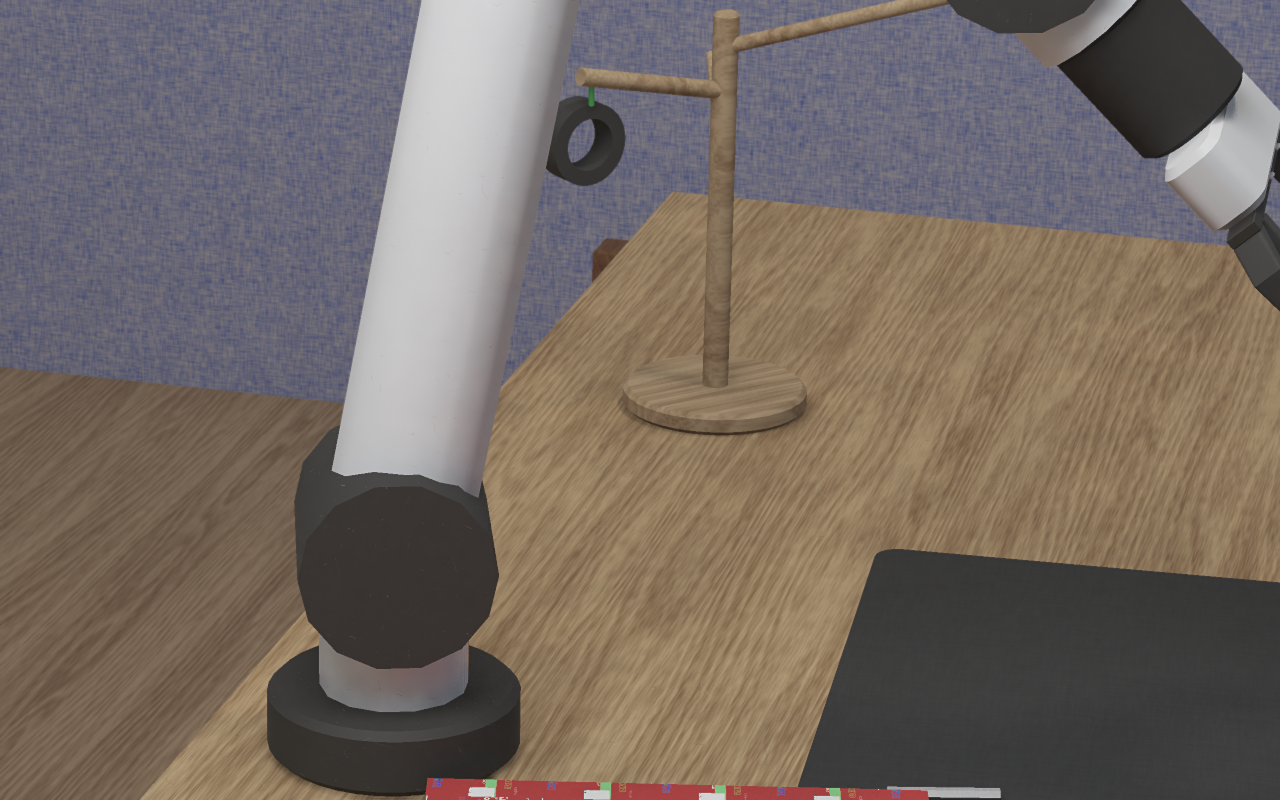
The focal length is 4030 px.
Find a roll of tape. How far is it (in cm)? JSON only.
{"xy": [602, 146], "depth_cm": 242.0}
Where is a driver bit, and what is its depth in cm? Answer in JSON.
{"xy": [957, 793], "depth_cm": 198.6}
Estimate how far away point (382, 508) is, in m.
1.935
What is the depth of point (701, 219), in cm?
287.7
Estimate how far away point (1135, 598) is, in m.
2.237
